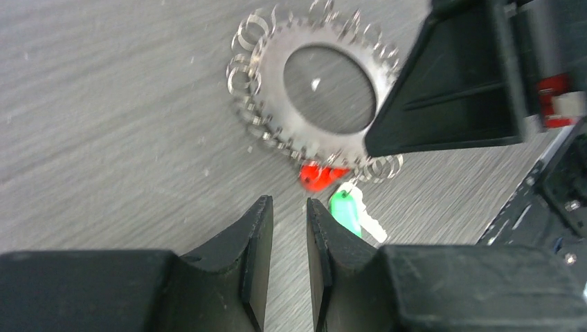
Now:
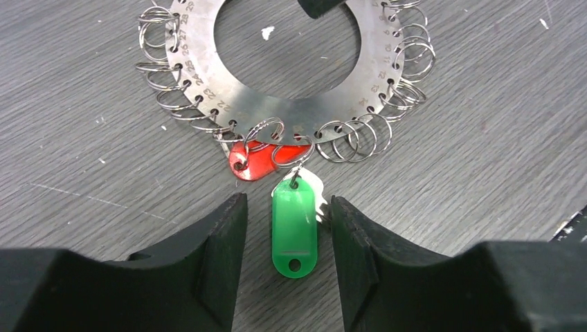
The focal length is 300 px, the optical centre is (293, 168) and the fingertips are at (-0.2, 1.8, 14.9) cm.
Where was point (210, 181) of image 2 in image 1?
[286, 191]
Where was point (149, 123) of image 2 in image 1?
[238, 145]
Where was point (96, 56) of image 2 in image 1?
[193, 89]
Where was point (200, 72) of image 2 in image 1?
[278, 110]
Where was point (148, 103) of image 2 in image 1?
[236, 129]
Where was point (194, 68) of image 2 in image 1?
[274, 106]
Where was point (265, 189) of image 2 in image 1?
[323, 197]
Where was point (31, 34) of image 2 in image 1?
[137, 67]
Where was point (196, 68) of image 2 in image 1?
[275, 107]
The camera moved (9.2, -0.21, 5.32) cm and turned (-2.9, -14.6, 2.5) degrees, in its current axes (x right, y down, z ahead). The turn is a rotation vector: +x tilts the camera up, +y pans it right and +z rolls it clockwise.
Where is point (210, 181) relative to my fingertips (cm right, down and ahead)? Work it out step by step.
Same point in image 1: (286, 191)
Lens distortion: small
Without the rotation = (286, 191) rotated by (2.9, 14.6, -2.5) degrees = (364, 175)
Shift in x = 364 - 210 = 154 px
Pixels from centre = 364 - 293 = 71 px
Depth = (focal length · move right - pixels from centre · move ahead) / shift = (300 · 9.2 - 71 · 5.32) / 154 = (2760 - 377.72) / 154 = 2382.28 / 154 = 15.5 cm
Right of the camera = (x - centre x) · depth / focal length = (210 - 293) · 15.5 / 300 = -4.3 cm
Down from the camera = (y - centre y) · depth / focal length = (181 - 168) · 15.5 / 300 = 0.7 cm
From the fingertips = (right, down, depth) - fingertips = (-4.3, 0.7, 15.5) - (-0.2, 1.8, 14.9) = (-4.1, -1.1, 0.6) cm
Would the fingertips close on that exact spot? maybe
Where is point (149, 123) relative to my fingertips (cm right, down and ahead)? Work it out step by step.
Same point in image 1: (238, 145)
Lens distortion: small
Without the rotation = (238, 145) rotated by (2.9, 14.6, -2.5) degrees = (314, 131)
Shift in x = 314 - 149 = 165 px
Pixels from centre = 314 - 293 = 21 px
Depth = (focal length · move right - pixels from centre · move ahead) / shift = (300 · 9.2 - 21 · 5.32) / 165 = (2760 - 111.72) / 165 = 2648.28 / 165 = 16.1 cm
Right of the camera = (x - centre x) · depth / focal length = (149 - 293) · 16.1 / 300 = -7.7 cm
Down from the camera = (y - centre y) · depth / focal length = (123 - 168) · 16.1 / 300 = -2.4 cm
From the fingertips = (right, down, depth) - fingertips = (-7.7, -2.4, 16.1) - (-0.2, 1.8, 14.9) = (-7.5, -4.2, 1.2) cm
Would the fingertips close on that exact spot? no
